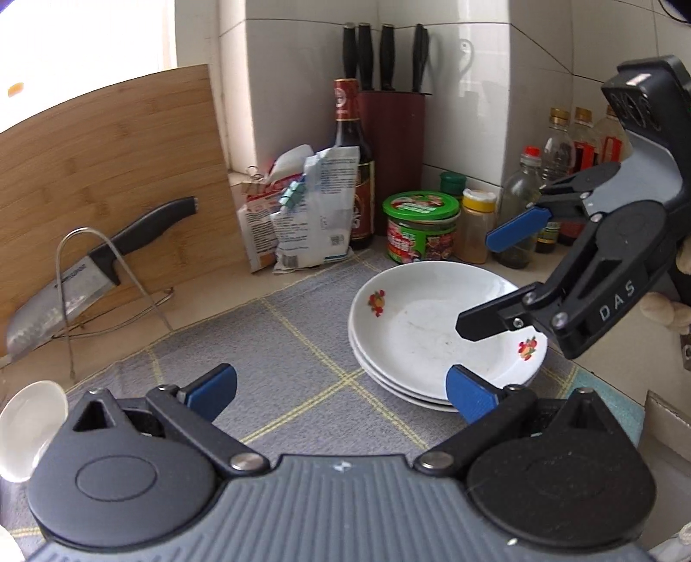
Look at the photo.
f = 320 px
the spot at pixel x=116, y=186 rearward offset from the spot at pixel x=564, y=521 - 233 mm
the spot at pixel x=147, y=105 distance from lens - 266 mm
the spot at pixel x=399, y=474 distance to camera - 52 mm
